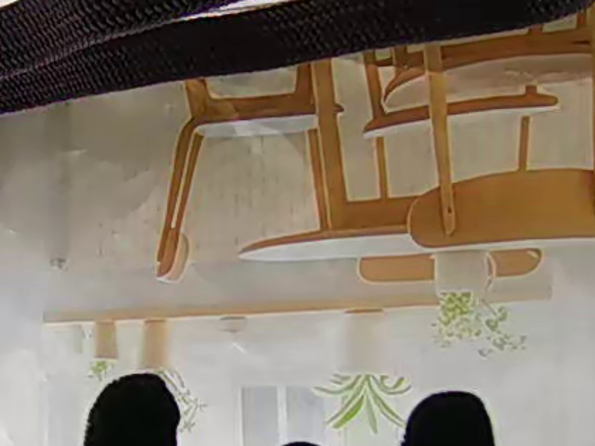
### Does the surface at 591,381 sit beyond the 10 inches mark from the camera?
yes

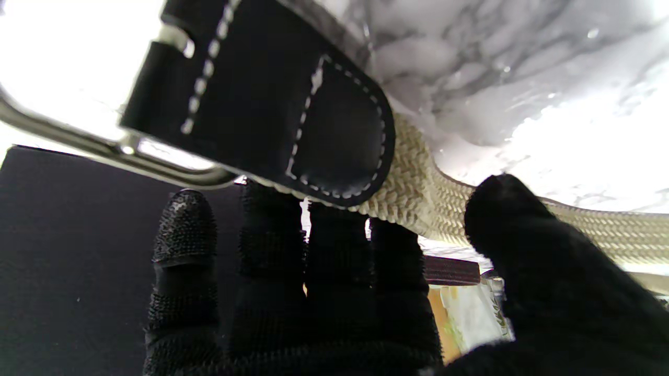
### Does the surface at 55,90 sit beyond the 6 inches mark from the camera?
no

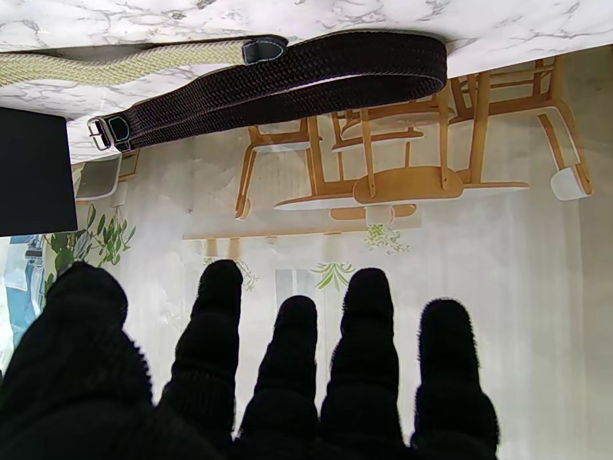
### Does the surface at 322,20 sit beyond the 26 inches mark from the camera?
no

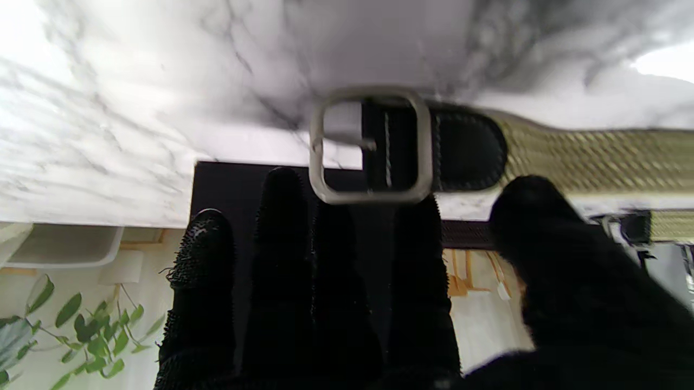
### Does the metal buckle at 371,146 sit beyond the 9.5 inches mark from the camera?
no

